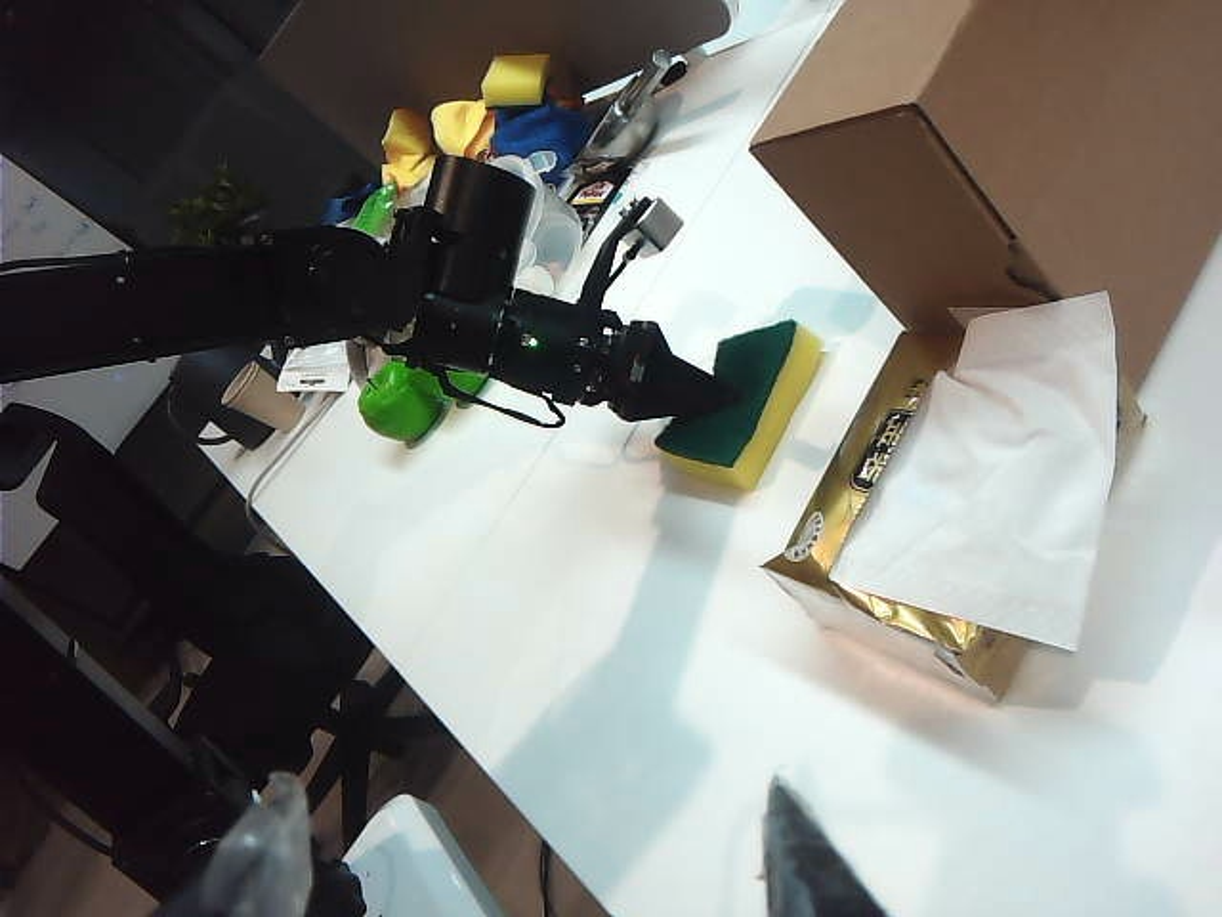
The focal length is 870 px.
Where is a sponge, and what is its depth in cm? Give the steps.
Position in the image: (745, 400)
Edge pixels: (696, 476), (799, 324)
Size in the image = √((799 - 696)² + (476 - 324)²) = 184 px
Actual size ≈ 11.0 cm
Distance = focal length · actual size / size in the image = 870 · 11.0 / 184 = 52.0 cm
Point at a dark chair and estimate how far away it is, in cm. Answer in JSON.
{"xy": [193, 633], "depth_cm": 173.9}
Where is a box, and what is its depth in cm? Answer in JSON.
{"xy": [993, 155], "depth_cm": 29.9}
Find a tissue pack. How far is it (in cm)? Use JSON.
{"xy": [955, 518], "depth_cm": 32.3}
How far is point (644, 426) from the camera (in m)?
0.629
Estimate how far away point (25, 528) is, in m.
3.257
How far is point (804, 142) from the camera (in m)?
0.330
